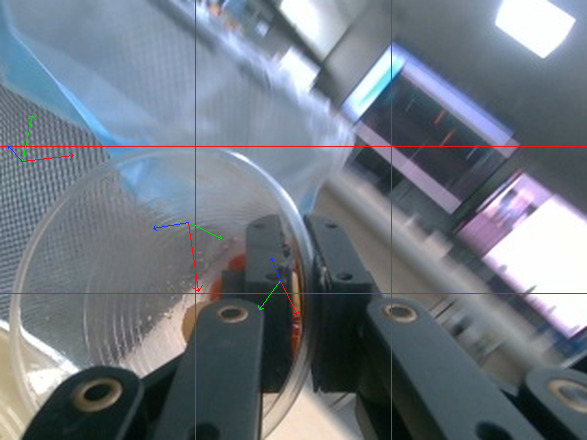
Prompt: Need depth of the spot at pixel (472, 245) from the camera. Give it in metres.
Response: 1.81 metres

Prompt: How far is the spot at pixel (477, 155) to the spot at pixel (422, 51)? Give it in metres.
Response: 0.99 metres

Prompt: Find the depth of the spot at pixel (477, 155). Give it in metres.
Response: 1.78 metres

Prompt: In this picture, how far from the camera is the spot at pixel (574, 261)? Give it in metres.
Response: 1.69 metres

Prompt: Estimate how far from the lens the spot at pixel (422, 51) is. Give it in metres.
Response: 2.45 metres

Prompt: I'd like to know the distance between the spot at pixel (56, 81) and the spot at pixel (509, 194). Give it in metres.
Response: 1.87 metres

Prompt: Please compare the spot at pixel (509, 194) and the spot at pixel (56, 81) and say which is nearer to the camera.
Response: the spot at pixel (56, 81)

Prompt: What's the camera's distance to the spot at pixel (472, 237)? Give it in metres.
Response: 1.81 metres

